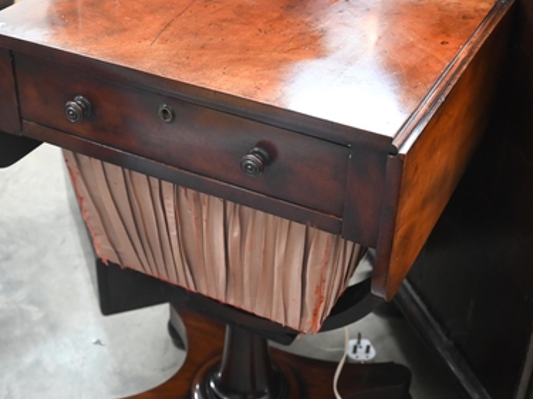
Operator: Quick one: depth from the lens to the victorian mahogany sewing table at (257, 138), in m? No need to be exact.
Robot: 1.58 metres
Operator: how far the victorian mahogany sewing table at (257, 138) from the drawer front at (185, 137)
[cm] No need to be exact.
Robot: 10 centimetres
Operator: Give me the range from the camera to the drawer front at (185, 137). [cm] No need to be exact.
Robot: 162 centimetres
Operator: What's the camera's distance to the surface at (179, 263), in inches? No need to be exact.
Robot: 73 inches
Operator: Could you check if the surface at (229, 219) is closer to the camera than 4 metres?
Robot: Yep
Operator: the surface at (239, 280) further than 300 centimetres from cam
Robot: Nope
